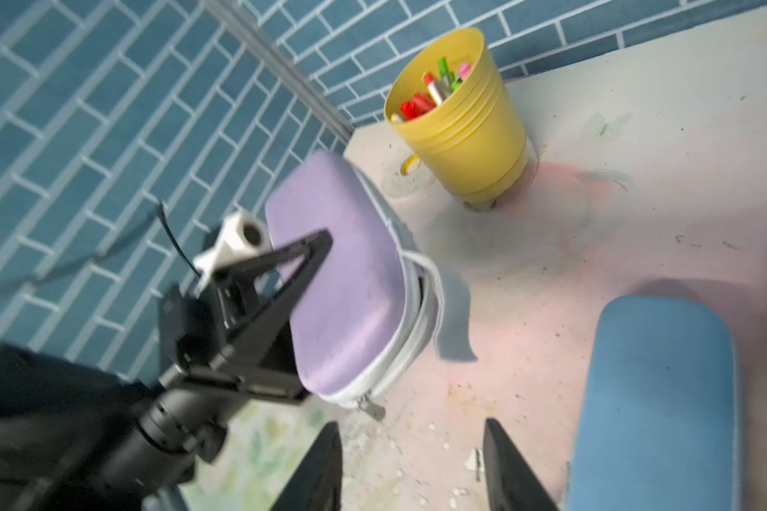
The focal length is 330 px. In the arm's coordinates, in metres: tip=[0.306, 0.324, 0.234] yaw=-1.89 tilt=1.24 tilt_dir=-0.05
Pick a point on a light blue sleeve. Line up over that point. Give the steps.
Light blue sleeve: at (653, 397)
Spot straight below the gripper: (584, 490)
Error right in the picture ≈ 0.054 m
Error up in the picture ≈ 0.043 m
Picture right, in the arm's axes = (cos(yaw), sin(yaw)) = (cos(-1.89), sin(-1.89)) = (-0.314, -0.949)
Picture up, in the arm's axes = (-sin(yaw), cos(yaw)) = (0.949, -0.314)
Move = error right × picture right + error up × picture up = 0.054 × (-0.314, -0.949) + 0.043 × (0.949, -0.314) = (0.024, -0.065) m
Target = tip + move = (0.306, 0.324) + (0.024, -0.065) = (0.330, 0.259) m
Length of the move = √(0.024² + (-0.065)²) = 0.069 m
Lined up before the move (within 0.02 m)? 0.069 ≥ 0.02, so no
